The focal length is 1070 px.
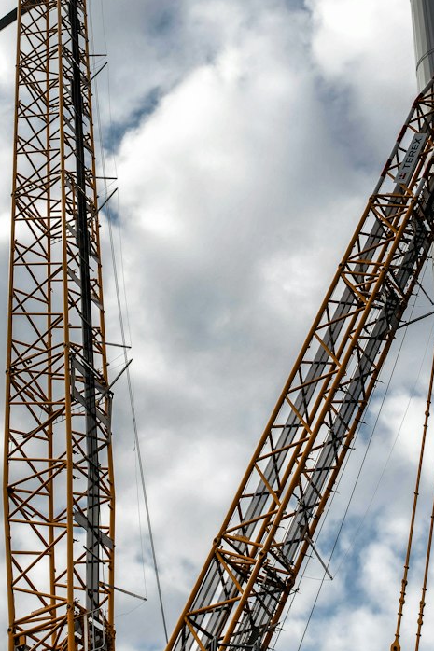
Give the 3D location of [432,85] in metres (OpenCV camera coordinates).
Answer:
(5.87, -6.55, 28.44)

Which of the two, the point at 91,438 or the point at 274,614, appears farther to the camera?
the point at 91,438

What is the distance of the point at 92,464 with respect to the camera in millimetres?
29828

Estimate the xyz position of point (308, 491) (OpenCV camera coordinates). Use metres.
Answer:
(2.18, 3.90, 25.51)

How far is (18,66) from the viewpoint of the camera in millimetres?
35626

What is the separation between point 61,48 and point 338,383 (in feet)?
54.3

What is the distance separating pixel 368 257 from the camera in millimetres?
26972

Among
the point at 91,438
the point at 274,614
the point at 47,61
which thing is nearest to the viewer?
the point at 274,614

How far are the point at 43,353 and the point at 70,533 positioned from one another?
552 cm

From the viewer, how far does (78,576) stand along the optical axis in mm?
28126

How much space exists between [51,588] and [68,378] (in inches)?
221

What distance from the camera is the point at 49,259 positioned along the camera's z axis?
32.5 metres

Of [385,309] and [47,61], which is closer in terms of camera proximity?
[385,309]

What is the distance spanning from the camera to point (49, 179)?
33.7m

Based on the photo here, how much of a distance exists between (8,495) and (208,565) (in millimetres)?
7039

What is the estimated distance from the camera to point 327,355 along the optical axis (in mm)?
26337

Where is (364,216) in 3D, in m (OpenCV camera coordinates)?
(3.78, -2.79, 27.07)

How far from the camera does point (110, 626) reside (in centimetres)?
2815

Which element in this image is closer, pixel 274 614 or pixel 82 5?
pixel 274 614

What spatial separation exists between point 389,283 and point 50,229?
11561mm

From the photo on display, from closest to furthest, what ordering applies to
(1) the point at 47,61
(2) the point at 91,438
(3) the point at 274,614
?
(3) the point at 274,614, (2) the point at 91,438, (1) the point at 47,61

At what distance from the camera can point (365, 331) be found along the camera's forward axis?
26489 millimetres

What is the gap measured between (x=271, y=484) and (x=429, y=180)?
888 centimetres
